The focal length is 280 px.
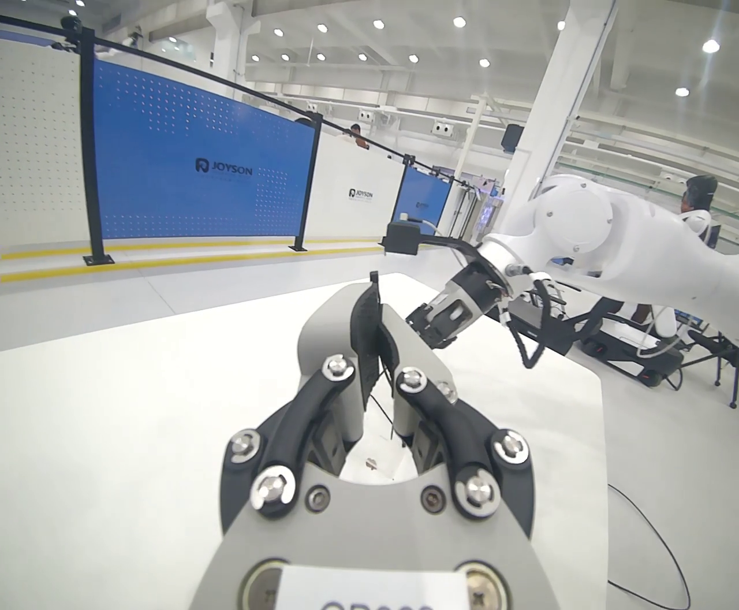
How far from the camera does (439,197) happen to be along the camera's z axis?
4.149 metres

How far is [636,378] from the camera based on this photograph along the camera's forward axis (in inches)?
77.88

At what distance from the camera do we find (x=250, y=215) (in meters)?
2.123

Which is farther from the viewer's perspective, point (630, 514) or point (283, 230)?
point (283, 230)

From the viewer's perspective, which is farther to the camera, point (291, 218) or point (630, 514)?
point (291, 218)

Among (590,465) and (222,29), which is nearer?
(590,465)

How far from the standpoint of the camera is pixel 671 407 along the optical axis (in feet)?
5.627

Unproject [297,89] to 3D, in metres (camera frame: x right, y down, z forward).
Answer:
(-1.671, -4.514, 5.570)

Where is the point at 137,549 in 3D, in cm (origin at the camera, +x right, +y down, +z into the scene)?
(-16.5, 16.7, 17.0)

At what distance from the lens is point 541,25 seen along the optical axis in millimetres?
3962

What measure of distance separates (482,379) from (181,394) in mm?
440

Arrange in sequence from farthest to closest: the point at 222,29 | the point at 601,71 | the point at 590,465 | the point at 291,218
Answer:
the point at 222,29 > the point at 601,71 > the point at 291,218 > the point at 590,465

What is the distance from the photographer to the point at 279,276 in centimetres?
204.5

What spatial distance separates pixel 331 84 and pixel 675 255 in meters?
7.214

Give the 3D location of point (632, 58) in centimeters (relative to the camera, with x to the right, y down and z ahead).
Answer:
(382.6, -371.2, 354.7)

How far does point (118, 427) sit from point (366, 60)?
715.2cm

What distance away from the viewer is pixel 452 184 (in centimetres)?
425.5

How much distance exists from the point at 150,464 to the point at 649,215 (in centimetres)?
50.5

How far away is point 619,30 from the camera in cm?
325.8

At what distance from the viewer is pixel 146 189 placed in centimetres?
152.8

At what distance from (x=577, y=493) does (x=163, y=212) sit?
7.281 ft

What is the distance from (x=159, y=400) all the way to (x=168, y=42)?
29.151 ft

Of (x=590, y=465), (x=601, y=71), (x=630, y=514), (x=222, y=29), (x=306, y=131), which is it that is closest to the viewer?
(x=590, y=465)
